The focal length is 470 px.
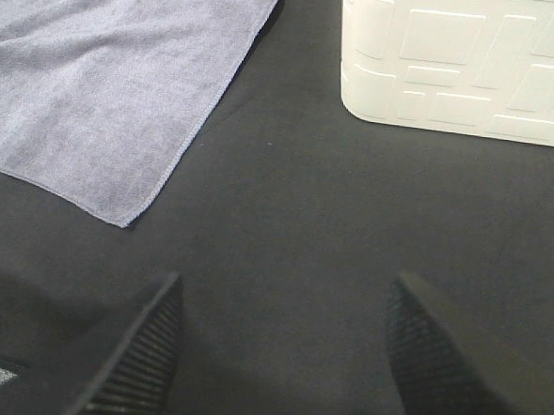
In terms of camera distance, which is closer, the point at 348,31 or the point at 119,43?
the point at 348,31

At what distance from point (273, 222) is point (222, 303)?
75mm

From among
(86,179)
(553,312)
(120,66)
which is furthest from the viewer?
(120,66)

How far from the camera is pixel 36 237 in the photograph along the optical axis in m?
0.375

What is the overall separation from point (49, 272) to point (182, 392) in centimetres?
13.7

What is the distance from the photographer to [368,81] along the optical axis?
0.380 m

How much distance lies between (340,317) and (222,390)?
9.2 cm

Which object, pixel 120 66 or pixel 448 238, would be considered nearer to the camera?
pixel 448 238

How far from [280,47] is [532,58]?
0.245 m

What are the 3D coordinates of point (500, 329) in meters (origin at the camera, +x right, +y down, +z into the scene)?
(0.155, 0.084, 0.331)

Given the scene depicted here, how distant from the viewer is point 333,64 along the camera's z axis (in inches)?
18.49

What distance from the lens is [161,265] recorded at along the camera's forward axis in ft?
1.182

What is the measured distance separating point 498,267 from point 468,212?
49mm

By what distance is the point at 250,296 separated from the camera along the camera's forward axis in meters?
0.347

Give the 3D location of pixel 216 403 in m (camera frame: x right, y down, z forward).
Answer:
(-0.038, 0.125, 0.311)

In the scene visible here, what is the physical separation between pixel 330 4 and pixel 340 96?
142 millimetres

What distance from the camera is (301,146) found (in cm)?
41.7

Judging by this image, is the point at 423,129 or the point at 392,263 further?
the point at 423,129

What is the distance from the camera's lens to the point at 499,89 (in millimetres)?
359

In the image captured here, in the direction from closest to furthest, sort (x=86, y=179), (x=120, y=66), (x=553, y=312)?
(x=553, y=312), (x=86, y=179), (x=120, y=66)

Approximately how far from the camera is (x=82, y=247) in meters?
0.369

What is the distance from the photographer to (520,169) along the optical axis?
0.399 meters

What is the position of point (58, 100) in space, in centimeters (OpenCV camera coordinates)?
(-20.4, -10.0, 44.3)
